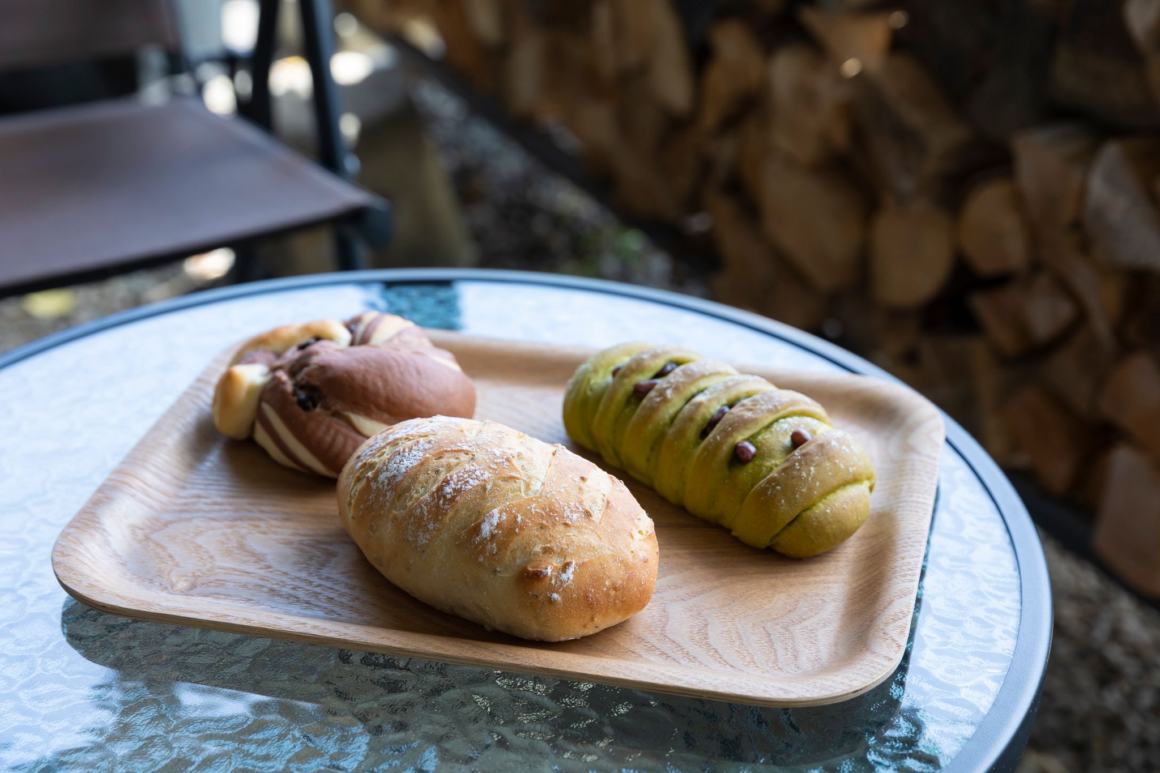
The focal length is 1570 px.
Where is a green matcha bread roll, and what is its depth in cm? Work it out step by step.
Pixel: (721, 446)
Edges: (573, 375), (868, 513)
Span in the image = √((868 − 573)² + (513 − 375)²) = 326 px
Actual span ≈ 14.0 cm
Depth = focal length × actual span ÷ span in the image = 1570 × 14.0 ÷ 326 = 67.4 cm
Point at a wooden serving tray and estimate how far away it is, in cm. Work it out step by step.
Pixel: (679, 643)
Edges: (66, 532), (915, 574)
Span in the image = √((915 − 66)² + (574 − 532)²) = 850 px
Actual span ≈ 34.9 cm
Depth = focal length × actual span ÷ span in the image = 1570 × 34.9 ÷ 850 = 64.5 cm
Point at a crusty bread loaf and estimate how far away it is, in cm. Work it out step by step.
Pixel: (499, 528)
Edges: (344, 472), (655, 583)
Span in the image = √((655 − 344)² + (583 − 472)²) = 330 px
Actual span ≈ 12.9 cm
Depth = focal length × actual span ÷ span in the image = 1570 × 12.9 ÷ 330 = 61.4 cm
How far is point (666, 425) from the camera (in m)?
0.69
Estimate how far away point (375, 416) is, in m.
0.70
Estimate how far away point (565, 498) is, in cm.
61.6
